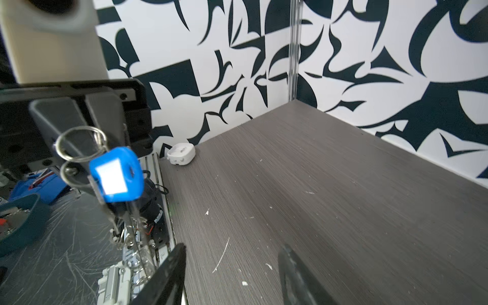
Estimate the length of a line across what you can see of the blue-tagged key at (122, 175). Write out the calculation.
True size ≈ 2.4 cm
Endpoints: (99, 187), (140, 166)
Apparent size = sqrt((140 - 99)^2 + (187 - 166)^2) = 46 px
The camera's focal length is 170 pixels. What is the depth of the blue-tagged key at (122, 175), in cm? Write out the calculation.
Distance = focal length * true size / apparent size = 170 * 2.4 / 46 = 8.9 cm
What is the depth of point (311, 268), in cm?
34.8
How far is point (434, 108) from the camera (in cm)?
45.9
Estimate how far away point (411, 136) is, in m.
0.524
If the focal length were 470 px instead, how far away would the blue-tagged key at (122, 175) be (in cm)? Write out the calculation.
Distance = focal length * true size / apparent size = 470 * 2.4 / 46 = 24.5 cm
